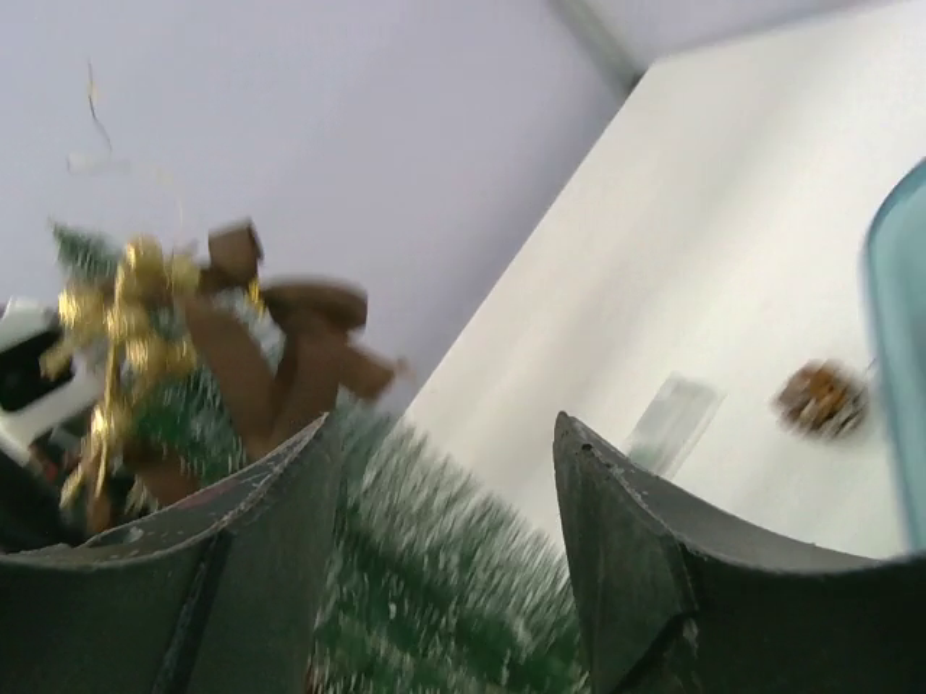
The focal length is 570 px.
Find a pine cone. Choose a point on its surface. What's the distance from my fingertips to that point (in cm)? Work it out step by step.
Where the fingertips would meet: pixel (448, 428), depth ≈ 14.9 cm
Pine cone: pixel (821, 401), depth ≈ 31.5 cm
Ahead = object depth − fingertip depth = 31.5 − 14.9 = 16.6 cm
Right of the fingertips ≈ 20.5 cm
Down from the fingertips ≈ 0.8 cm
Total distance = √(ahead² + right² + down²) = √(16.6² + 20.5² + 0.8²) = 26.4 cm
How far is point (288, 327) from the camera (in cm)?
22.2
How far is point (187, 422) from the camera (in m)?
0.207
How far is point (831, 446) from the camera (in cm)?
33.0
